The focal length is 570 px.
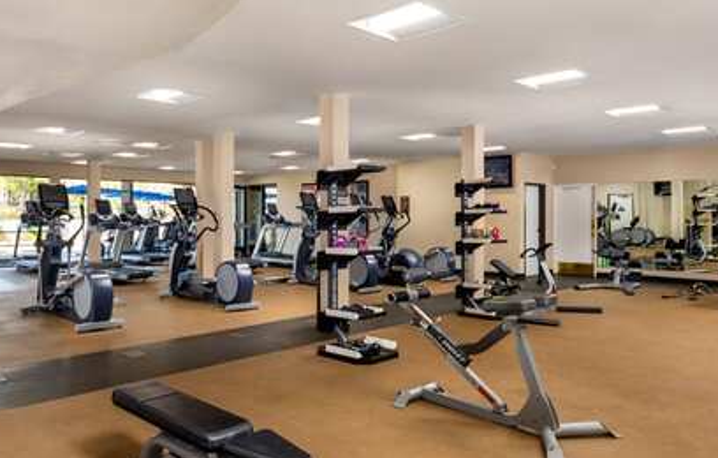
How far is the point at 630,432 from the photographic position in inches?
134

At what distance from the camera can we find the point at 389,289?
981cm

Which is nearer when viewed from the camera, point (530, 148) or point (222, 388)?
point (222, 388)

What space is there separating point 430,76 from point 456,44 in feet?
3.36

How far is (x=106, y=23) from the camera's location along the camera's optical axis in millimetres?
3606

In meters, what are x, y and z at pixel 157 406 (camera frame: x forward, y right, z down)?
(2.52, -0.91, 0.80)

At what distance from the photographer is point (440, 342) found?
3.67 meters

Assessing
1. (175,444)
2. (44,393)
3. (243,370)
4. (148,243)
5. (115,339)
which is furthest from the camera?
(148,243)

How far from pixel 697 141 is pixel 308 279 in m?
7.31

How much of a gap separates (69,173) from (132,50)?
1085 cm

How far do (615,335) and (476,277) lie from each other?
2.44 metres

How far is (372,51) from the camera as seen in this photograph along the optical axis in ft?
15.4

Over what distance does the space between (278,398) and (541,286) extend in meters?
6.73

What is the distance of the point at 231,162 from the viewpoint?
29.1 feet

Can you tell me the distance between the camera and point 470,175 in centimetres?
846

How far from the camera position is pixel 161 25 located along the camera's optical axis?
3652mm

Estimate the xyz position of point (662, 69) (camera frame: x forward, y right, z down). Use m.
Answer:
(5.42, 2.72, -1.44)

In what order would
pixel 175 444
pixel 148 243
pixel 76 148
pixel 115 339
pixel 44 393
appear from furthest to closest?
1. pixel 148 243
2. pixel 76 148
3. pixel 115 339
4. pixel 44 393
5. pixel 175 444

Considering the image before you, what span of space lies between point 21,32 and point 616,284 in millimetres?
8724

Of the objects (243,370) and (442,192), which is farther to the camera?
(442,192)

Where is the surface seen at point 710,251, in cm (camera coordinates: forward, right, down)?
(1175, 683, 44)

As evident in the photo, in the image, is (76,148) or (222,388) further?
(76,148)

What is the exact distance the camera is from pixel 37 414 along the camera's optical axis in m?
3.40
